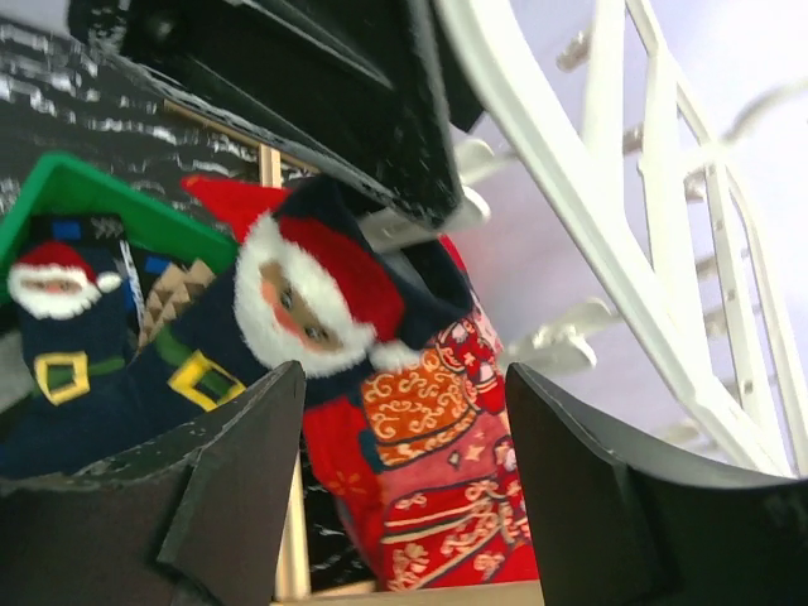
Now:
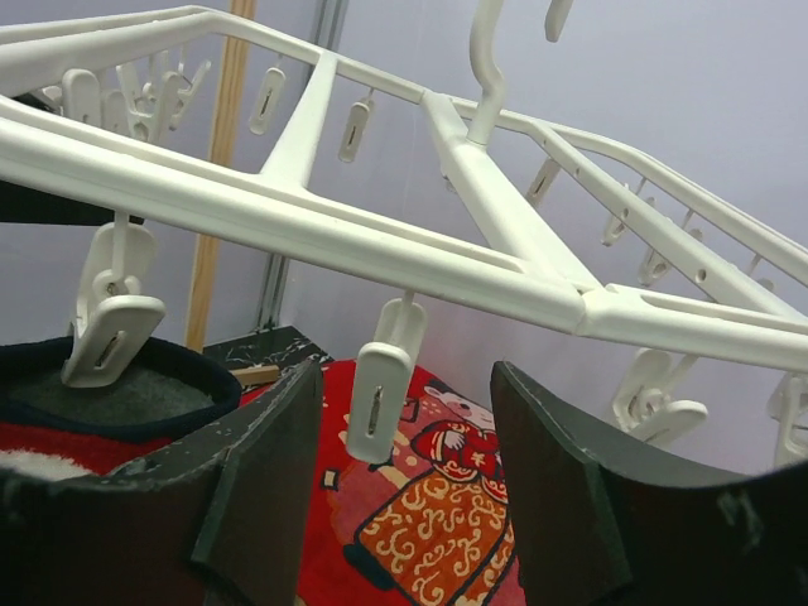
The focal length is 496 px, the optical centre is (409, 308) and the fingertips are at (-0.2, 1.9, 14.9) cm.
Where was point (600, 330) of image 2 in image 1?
[695, 410]
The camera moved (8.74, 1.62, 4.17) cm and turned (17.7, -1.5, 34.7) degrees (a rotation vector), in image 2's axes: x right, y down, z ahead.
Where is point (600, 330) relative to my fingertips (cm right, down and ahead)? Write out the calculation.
In image 1: (695, 410)
Lens distortion: small
Without the rotation = (695, 410) rotated by (-17.7, 1.5, -34.7) degrees = (784, 368)
Shift in x = 784 - 600 = 184 px
Pixels from centre = 784 - 409 = 375 px
Depth = (focal length · move right - pixels from centre · move ahead) / shift = (496 · 8.74 - 375 · 4.17) / 184 = (4335.04 - 1563.75) / 184 = 2771.29 / 184 = 15.1 cm
Right of the camera = (x - centre x) · depth / focal length = (600 - 409) · 15.1 / 496 = 5.8 cm
Down from the camera = (y - centre y) · depth / focal length = (330 - 308) · 15.1 / 496 = 0.7 cm
From the fingertips = (right, down, depth) - fingertips = (5.8, 0.7, 15.1) - (-0.2, 1.9, 14.9) = (6.0, -1.2, 0.2) cm
If I closed now, would that point be between the fingertips? no
